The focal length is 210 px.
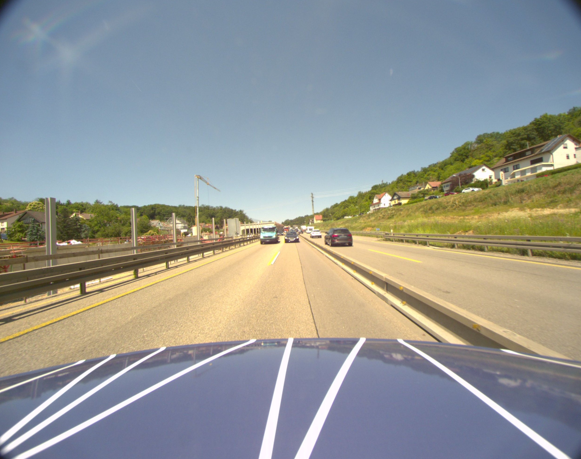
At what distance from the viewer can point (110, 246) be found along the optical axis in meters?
36.9

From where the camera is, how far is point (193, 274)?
881 centimetres

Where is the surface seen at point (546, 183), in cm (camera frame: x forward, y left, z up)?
(3450, -4149, 748)

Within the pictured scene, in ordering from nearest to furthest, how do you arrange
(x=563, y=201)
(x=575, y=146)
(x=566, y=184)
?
(x=563, y=201) < (x=566, y=184) < (x=575, y=146)

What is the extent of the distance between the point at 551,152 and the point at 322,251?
74096mm

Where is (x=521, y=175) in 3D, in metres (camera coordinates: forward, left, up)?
(54.61, -59.31, 13.86)

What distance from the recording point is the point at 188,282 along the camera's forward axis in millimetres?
7478

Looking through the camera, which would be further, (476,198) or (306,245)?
(476,198)

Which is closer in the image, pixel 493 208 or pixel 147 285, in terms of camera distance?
pixel 147 285

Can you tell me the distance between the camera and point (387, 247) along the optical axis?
54.9ft

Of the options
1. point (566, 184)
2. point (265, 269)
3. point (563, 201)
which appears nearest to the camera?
point (265, 269)

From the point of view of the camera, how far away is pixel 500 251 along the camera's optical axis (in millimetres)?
10670

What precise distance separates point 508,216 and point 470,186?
62905 mm

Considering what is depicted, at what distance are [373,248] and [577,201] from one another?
33868 millimetres

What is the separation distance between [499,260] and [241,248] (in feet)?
59.3

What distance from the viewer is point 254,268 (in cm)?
968

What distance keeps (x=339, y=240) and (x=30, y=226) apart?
106018 millimetres

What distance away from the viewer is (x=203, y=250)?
13.2 metres

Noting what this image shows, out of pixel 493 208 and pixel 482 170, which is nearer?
pixel 493 208

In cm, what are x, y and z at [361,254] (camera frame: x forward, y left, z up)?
(1326, -442, -154)

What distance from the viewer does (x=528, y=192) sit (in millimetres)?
35799

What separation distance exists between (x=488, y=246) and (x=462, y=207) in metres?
45.4

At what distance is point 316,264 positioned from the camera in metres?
10.1
